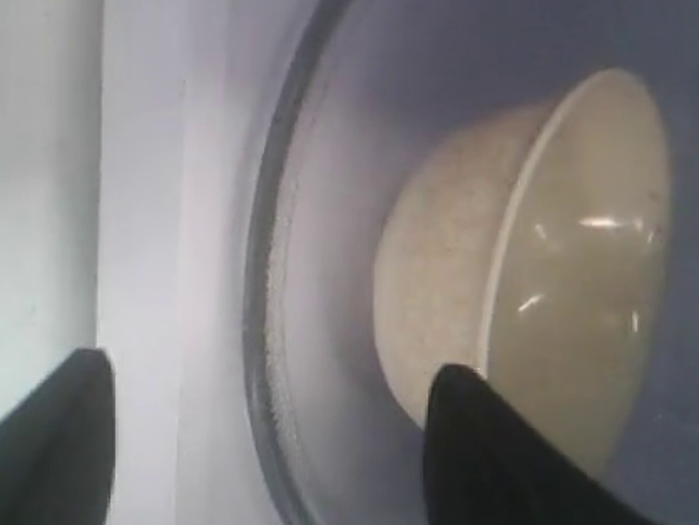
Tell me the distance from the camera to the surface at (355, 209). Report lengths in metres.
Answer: 0.26
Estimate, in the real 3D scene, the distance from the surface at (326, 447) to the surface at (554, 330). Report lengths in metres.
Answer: 0.09
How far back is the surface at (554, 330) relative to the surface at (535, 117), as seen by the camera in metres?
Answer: 0.06
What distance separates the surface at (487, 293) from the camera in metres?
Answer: 0.20
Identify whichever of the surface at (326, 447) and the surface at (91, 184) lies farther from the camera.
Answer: surface at (326, 447)
